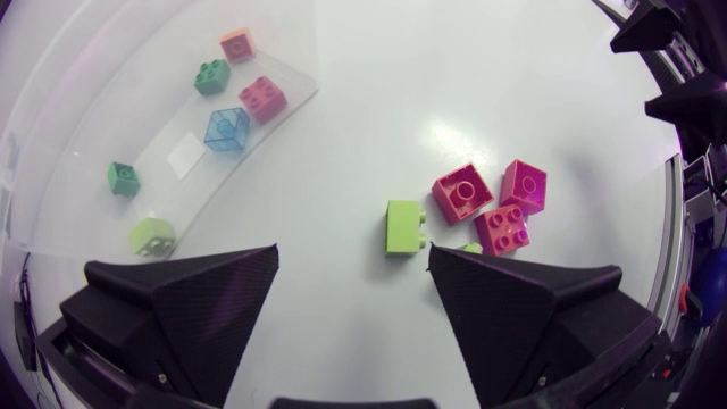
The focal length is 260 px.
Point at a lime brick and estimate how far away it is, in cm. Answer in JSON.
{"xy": [400, 227], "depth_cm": 14.8}
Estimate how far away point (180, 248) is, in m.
0.185
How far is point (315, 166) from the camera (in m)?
0.200
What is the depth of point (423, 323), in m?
0.155
